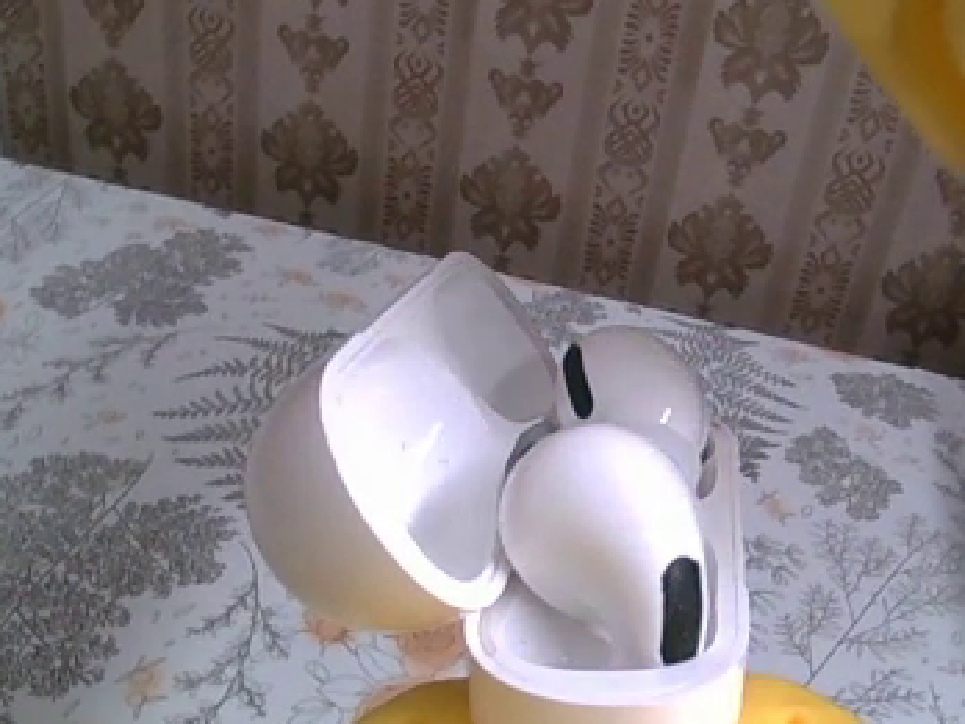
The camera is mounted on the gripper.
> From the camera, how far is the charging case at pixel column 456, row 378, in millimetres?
100 millimetres
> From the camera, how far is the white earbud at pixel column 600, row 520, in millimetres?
79 millimetres
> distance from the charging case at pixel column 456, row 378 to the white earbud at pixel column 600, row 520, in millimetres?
26 millimetres
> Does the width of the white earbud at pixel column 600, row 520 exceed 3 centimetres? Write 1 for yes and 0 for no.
0
